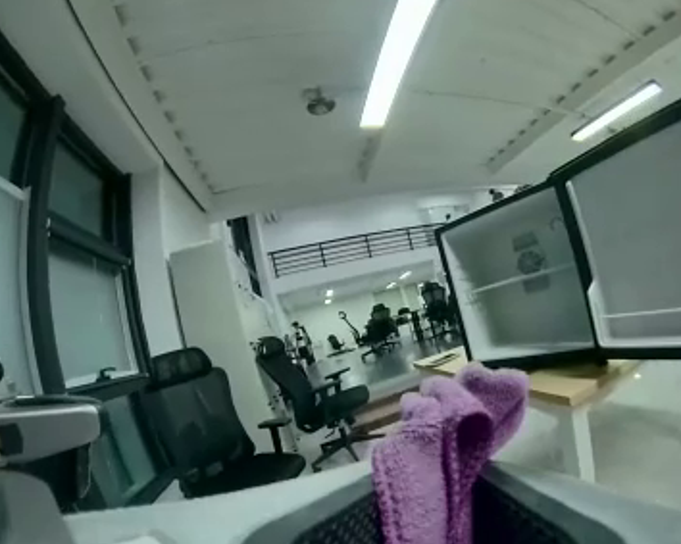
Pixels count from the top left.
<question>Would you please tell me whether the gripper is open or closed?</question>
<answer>Sorry, that can't be told from this view.</answer>
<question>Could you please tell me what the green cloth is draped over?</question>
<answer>The cloth is purple, draped over a dark bin or basket.</answer>
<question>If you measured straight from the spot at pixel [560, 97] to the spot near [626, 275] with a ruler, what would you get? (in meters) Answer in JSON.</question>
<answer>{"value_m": 3.12}</answer>
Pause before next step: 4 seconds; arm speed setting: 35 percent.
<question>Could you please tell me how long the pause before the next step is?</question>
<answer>The pause before the next step is 4 seconds.</answer>
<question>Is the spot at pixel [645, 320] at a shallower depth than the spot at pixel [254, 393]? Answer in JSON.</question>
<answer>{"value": true}</answer>
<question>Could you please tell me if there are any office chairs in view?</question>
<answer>Yes, there are.</answer>
